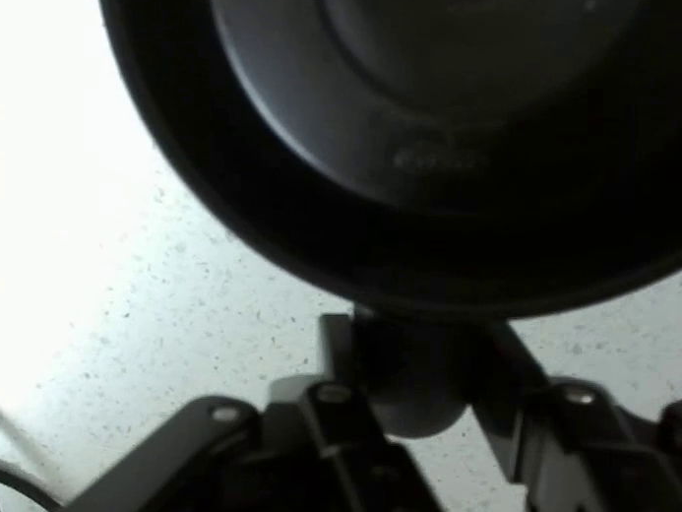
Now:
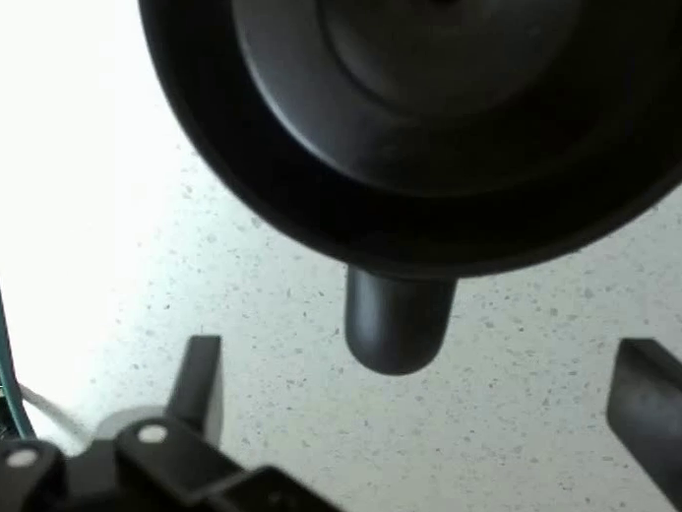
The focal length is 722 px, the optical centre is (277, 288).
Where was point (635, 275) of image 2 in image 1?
[628, 335]
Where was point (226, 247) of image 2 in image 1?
[196, 259]
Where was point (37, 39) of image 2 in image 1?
[10, 12]
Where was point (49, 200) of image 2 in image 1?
[8, 188]
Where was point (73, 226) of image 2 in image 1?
[31, 219]
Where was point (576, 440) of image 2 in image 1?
hidden
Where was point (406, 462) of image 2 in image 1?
hidden
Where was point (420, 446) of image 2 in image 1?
hidden
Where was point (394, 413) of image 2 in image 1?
hidden
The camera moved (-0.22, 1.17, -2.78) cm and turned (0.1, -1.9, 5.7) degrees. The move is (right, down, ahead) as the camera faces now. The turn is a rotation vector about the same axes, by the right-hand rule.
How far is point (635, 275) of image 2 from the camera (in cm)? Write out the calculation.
Match in image 1: (628, 335)
Lens distortion: small
Without the rotation = (628, 335) rotated by (-0.1, 1.9, -5.7) degrees = (661, 300)
Parallax in x = 661 - 635 = 26 px
Pixels from centre = 661 - 277 = 384 px
Depth = (focal length * move right - pixels from centre * move ahead) / parallax = (722 * (-0.22) - 384 * (-2.78)) / 26 = (-158.84 - (-1067.52)) / 26 = 908.68 / 26 = 34.9 cm
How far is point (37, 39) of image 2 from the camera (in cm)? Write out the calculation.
Match in image 1: (10, 12)
Lens distortion: small
Without the rotation = (10, 12) rotated by (-0.1, 1.9, -5.7) degrees = (11, 43)
Parallax in x = 11 - 37 = -26 px
Pixels from centre = 11 - 277 = -266 px
Depth = (focal length * move right - pixels from centre * move ahead) / parallax = (722 * (-0.22) - (-266) * (-2.78)) / (-26) = (-158.84 - 739.48) / (-26) = -898.32 / (-26) = 34.6 cm
